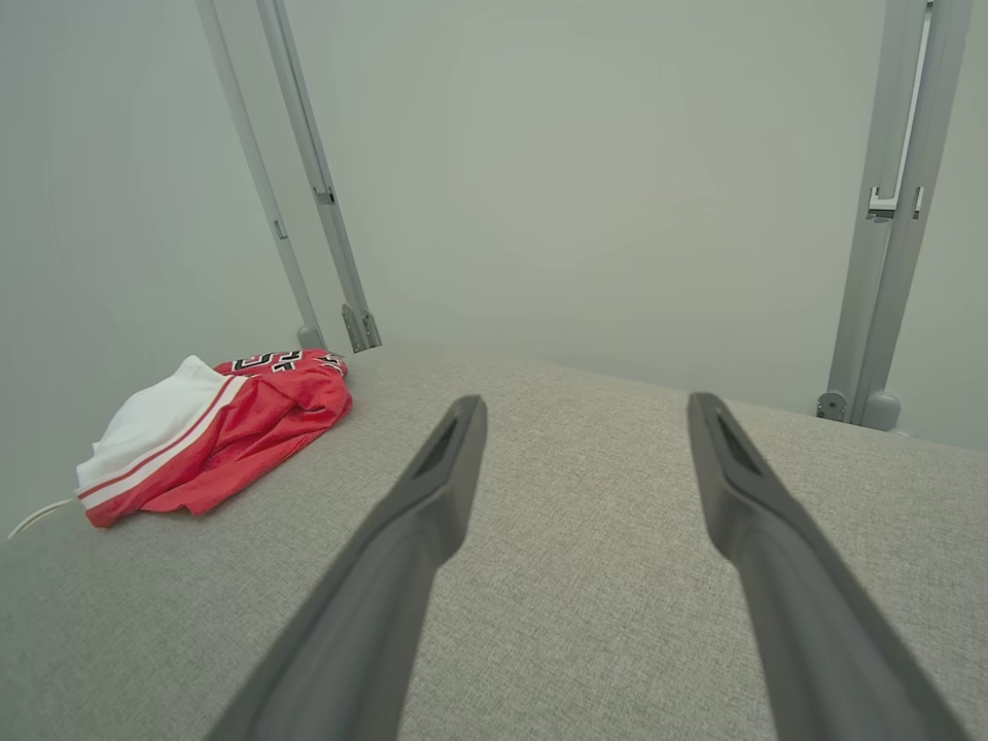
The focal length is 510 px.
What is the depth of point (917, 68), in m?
0.50
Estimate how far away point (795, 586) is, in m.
0.07
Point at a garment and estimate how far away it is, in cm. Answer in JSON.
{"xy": [209, 428], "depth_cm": 43.9}
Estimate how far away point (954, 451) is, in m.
0.39
